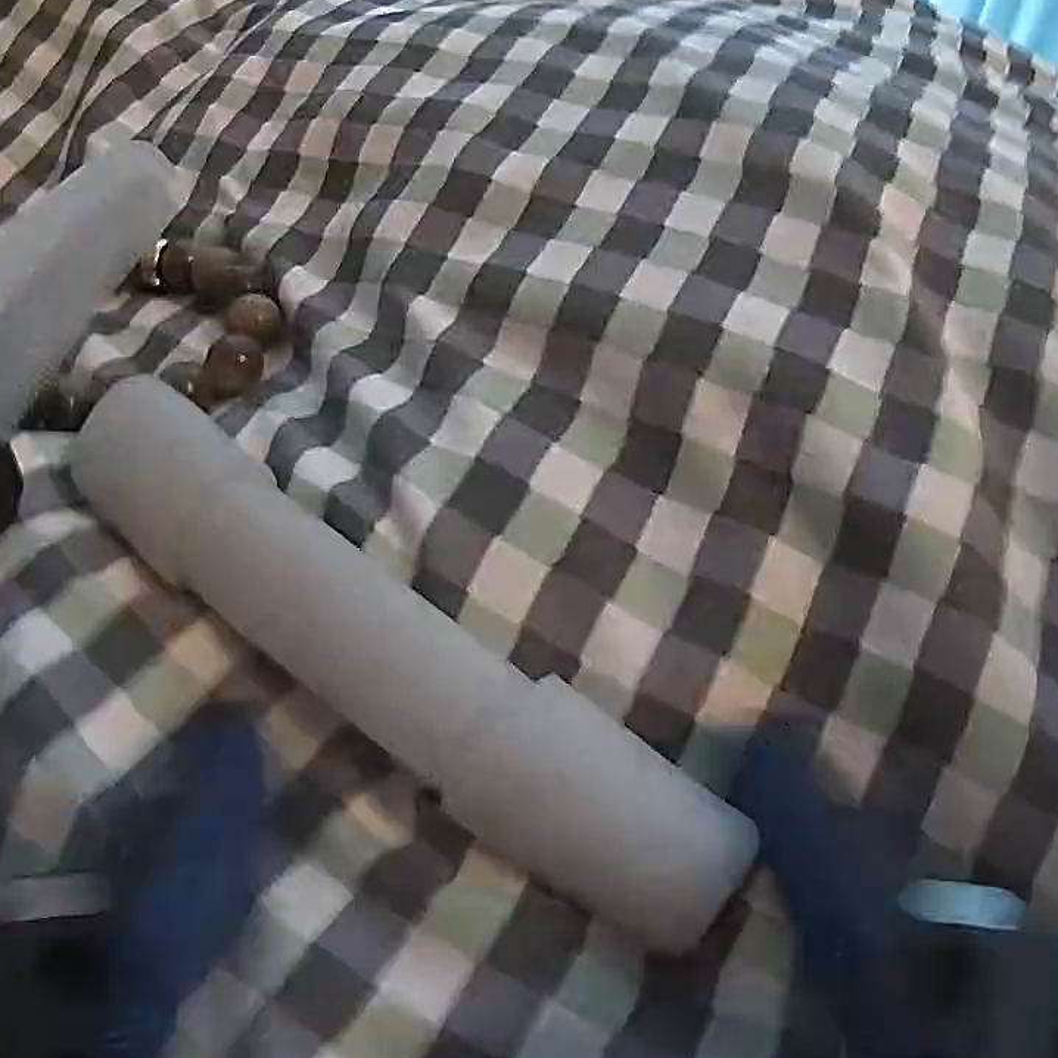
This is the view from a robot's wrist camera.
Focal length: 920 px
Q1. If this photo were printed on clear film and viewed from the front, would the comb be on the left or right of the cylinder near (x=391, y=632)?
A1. left

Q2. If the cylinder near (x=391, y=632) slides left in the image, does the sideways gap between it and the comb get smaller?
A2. yes

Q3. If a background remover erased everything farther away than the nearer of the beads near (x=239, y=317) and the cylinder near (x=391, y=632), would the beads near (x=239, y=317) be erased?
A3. yes

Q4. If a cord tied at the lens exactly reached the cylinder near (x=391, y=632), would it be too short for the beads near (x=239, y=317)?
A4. yes

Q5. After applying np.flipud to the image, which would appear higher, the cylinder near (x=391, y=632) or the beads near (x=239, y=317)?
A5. the cylinder

